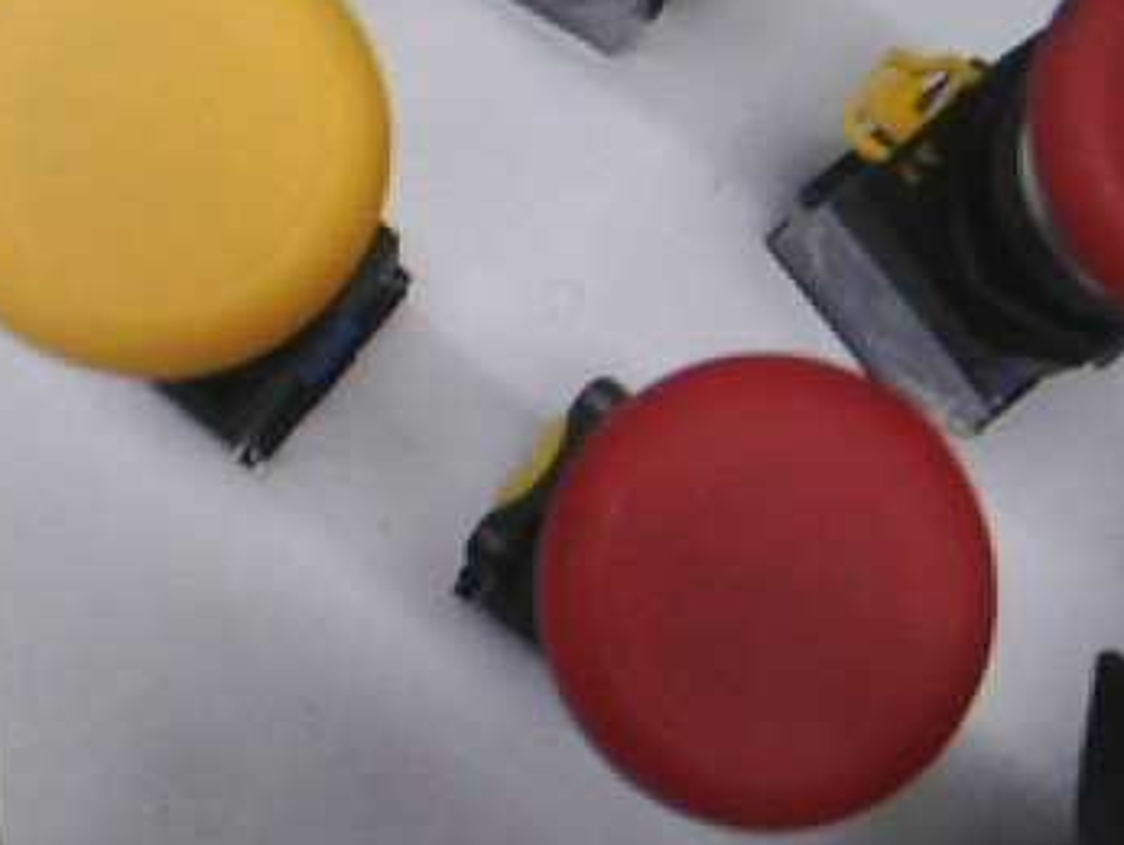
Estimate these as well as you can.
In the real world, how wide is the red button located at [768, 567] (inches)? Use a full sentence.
A gripper closing on the red button located at [768, 567] needs an opening of about 1.5 inches.

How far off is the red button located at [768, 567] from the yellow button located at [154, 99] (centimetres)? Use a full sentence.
The distance separating the yellow button located at [154, 99] and the red button located at [768, 567] is roughly 6.3 centimetres.

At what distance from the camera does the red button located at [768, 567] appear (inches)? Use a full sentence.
The distance between the lens and the red button located at [768, 567] is 5.1 inches.

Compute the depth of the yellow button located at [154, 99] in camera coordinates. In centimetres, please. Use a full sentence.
The range from the camera to the yellow button located at [154, 99] is 12.9 centimetres.

